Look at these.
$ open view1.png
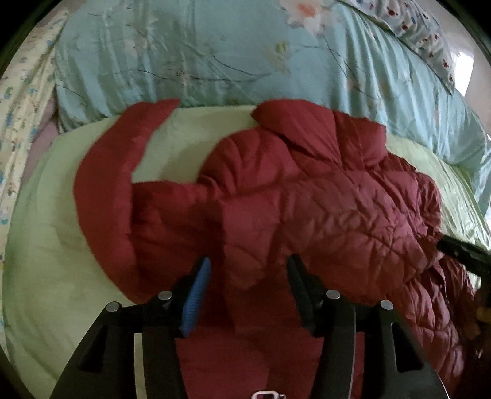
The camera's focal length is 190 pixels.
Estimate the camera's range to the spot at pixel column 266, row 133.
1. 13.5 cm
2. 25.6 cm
2

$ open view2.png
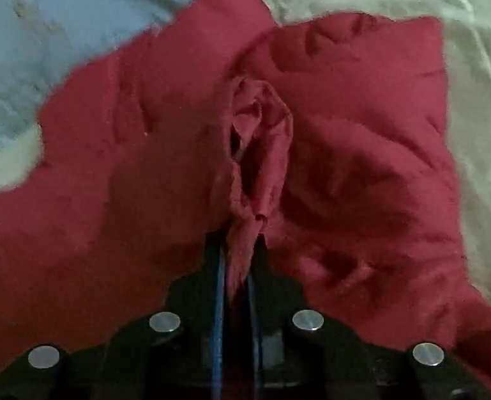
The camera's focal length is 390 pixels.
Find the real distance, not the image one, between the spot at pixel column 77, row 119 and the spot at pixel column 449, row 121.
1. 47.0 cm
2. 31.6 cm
2

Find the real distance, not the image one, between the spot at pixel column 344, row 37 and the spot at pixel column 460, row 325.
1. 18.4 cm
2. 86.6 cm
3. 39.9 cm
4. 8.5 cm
1

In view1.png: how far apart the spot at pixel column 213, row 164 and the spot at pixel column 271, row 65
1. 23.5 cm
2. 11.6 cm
1

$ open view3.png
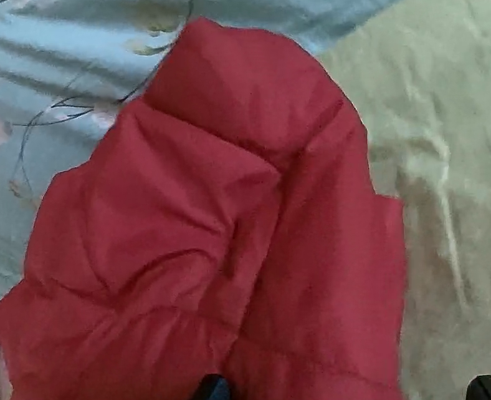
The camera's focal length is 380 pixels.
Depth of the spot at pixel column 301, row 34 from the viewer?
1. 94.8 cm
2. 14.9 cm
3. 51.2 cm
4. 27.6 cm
4

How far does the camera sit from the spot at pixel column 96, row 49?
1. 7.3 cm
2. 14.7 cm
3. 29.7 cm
3

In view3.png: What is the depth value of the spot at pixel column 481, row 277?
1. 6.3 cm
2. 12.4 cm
2

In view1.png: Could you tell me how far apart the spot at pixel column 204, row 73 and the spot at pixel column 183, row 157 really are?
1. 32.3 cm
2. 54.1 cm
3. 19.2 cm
3

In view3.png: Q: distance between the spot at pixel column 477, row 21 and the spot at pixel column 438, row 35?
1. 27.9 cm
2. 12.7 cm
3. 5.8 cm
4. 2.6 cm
4

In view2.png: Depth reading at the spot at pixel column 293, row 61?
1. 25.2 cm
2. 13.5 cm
1

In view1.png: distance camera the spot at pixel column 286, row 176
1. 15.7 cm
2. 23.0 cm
2

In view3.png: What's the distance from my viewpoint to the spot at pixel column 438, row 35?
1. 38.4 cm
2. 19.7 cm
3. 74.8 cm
2

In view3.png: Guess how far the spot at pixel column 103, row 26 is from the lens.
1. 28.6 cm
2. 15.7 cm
1

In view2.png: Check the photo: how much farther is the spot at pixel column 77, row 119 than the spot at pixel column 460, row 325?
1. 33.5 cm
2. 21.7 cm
2

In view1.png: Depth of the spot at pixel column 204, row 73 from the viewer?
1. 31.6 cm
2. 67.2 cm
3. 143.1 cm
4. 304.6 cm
1

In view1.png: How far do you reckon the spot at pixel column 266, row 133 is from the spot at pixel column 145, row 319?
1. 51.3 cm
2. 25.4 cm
2

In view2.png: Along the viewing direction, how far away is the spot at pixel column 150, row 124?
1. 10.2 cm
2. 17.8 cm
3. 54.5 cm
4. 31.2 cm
4

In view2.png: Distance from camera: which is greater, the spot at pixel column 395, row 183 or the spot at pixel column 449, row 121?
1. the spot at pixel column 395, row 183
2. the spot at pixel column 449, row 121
2

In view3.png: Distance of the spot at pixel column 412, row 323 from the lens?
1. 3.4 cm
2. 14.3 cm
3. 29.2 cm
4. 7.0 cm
2

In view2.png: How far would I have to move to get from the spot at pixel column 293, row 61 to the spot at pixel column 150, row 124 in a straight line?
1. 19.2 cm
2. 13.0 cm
2

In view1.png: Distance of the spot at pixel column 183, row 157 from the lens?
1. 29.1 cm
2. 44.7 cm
1

